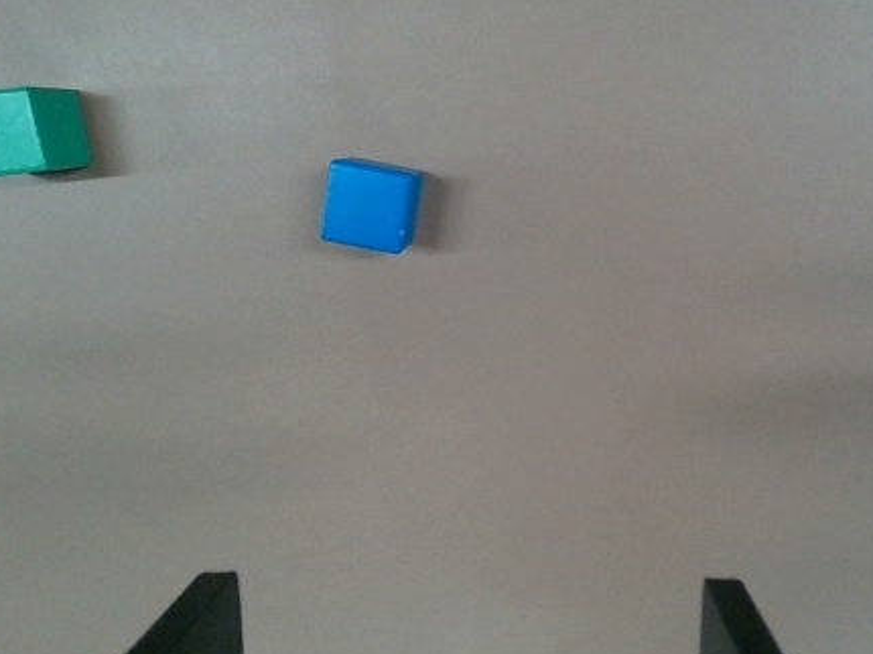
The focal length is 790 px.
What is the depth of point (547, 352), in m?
0.535
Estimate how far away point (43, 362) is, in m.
0.550
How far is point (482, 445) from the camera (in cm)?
55.2
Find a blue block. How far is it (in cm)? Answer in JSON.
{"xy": [372, 204], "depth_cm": 47.0}
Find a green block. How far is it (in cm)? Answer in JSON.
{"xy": [21, 133], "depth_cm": 46.6}
